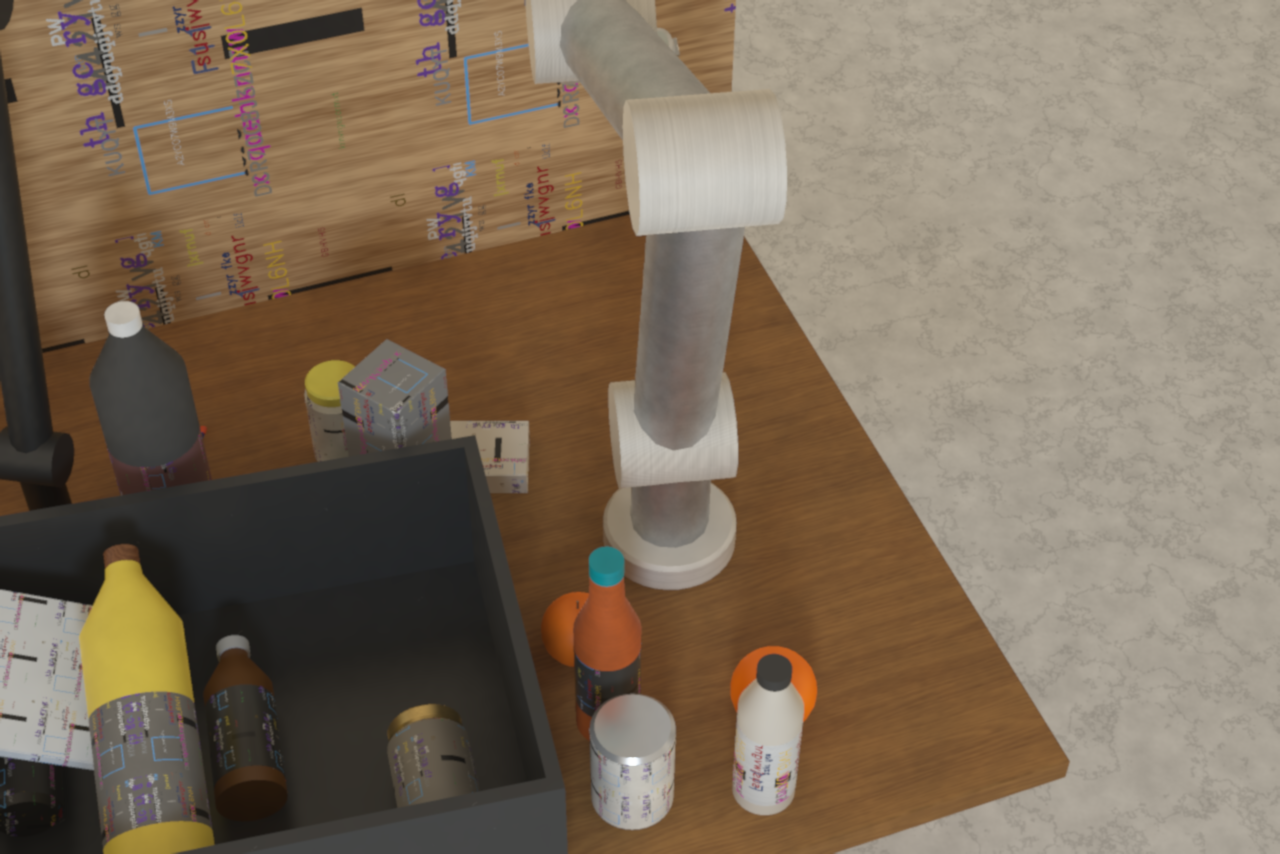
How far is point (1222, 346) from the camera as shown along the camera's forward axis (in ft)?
11.462

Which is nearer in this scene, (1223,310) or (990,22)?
(1223,310)

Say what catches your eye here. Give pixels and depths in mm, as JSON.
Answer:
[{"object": "bottle", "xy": [768, 738], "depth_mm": 1648}]

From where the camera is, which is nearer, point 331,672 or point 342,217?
point 331,672

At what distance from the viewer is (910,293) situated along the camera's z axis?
3586 mm

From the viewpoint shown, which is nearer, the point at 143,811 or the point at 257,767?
the point at 143,811

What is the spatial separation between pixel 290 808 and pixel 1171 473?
198.2cm

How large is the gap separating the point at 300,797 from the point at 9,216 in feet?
1.879

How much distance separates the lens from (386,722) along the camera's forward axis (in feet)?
5.895

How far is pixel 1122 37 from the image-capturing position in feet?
13.613

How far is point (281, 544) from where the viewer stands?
6.053 feet

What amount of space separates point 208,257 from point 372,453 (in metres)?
0.445

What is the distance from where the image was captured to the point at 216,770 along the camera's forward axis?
5.581 feet

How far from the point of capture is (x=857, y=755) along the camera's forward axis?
1778mm

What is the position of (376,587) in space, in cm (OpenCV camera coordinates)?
(-25.9, 15.8, 190.7)

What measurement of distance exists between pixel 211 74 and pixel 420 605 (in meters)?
0.580

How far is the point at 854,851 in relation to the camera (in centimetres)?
277.2

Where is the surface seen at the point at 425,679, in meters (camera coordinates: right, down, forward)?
(-0.203, 0.238, 1.831)
